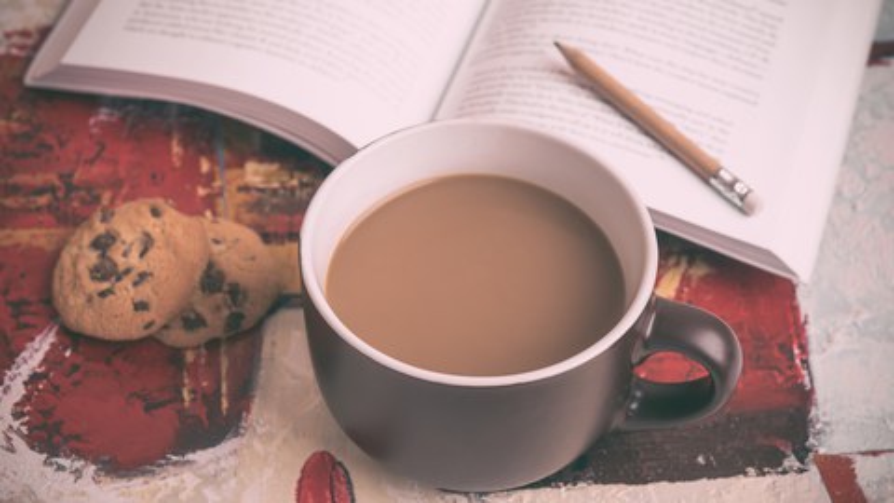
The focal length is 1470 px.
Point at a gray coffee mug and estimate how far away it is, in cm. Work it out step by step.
Position in the image: (505, 403)
Edge pixels: (300, 246), (714, 410)
Apparent span = √((714 − 300)² + (410 − 246)²) = 445 px
Actual span ≈ 12.3 cm
Depth = focal length × actual span / apparent span = 1470 × 12.3 / 445 = 40.6 cm
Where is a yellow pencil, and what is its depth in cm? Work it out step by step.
Position in the image: (663, 131)
Edge pixels: (555, 43), (757, 209)
Apparent span = √((757 − 555)² + (209 − 43)²) = 261 px
Actual span ≈ 8.9 cm
Depth = focal length × actual span / apparent span = 1470 × 8.9 / 261 = 50.1 cm
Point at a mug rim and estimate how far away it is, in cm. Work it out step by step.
Position in the image: (475, 379)
Edge pixels: (300, 248), (650, 282)
Apparent span = √((650 − 300)² + (282 − 248)²) = 352 px
Actual span ≈ 9.4 cm
Depth = focal length × actual span / apparent span = 1470 × 9.4 / 352 = 39.3 cm
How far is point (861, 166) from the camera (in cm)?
53.7
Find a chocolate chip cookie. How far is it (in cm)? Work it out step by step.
Position in the image: (129, 271)
Edge pixels: (60, 315), (200, 222)
Apparent span = √((200 − 60)² + (315 − 222)²) = 168 px
Actual span ≈ 5.3 cm
Depth = focal length × actual span / apparent span = 1470 × 5.3 / 168 = 46.4 cm
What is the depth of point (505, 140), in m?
0.44
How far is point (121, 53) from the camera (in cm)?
53.4
